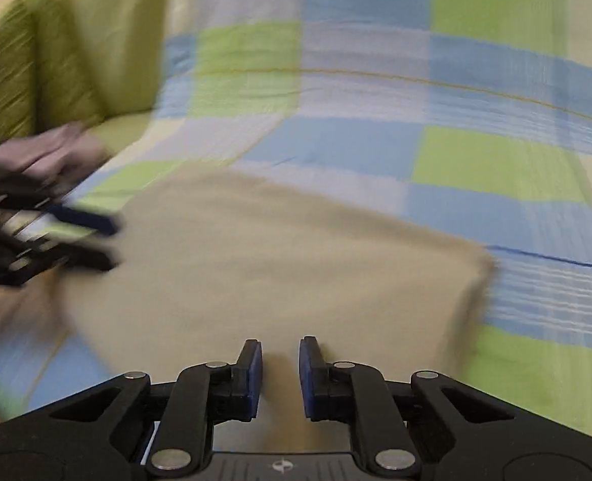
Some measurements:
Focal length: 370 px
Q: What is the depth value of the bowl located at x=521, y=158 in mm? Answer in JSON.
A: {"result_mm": null}
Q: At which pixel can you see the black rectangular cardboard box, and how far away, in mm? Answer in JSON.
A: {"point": null, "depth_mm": null}
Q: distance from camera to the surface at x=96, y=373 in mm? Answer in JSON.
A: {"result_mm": 181}
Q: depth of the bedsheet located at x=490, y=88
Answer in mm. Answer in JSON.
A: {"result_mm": 406}
